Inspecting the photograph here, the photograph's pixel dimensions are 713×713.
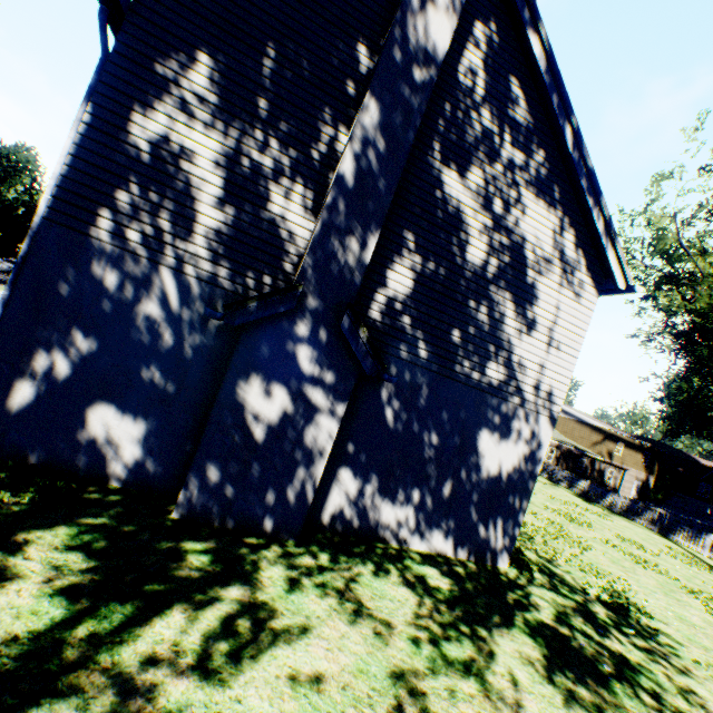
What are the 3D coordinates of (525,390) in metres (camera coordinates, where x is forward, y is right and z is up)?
(7.86, 3.72, -0.75)

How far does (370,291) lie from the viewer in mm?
6656

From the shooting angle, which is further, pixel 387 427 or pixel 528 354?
pixel 528 354

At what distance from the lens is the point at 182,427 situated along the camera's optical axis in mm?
5855

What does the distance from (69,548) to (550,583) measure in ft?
30.1

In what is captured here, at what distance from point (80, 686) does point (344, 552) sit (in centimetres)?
402

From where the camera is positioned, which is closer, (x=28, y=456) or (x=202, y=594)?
(x=202, y=594)

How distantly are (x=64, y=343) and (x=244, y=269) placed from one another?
2.86 meters

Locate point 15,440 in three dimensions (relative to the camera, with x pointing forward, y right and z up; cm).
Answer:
(520, -498, -123)

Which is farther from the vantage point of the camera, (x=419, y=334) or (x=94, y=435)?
(x=419, y=334)

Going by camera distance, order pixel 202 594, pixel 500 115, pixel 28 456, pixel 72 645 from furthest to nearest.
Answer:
pixel 500 115
pixel 28 456
pixel 202 594
pixel 72 645

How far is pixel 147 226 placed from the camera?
18.1ft

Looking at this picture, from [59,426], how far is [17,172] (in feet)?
182

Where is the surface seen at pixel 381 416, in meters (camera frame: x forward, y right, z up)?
(6.89, 0.48, -1.15)

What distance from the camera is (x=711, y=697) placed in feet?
19.0

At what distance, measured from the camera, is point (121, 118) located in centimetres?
533

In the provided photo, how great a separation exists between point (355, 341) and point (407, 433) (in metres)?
2.37

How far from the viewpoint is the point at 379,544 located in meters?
6.93

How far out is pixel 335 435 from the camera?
6.02 meters

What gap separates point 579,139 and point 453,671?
9331mm

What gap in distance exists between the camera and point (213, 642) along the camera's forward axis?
139 inches

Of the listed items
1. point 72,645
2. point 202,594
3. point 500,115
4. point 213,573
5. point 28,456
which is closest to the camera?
point 72,645

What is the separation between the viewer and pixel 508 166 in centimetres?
736
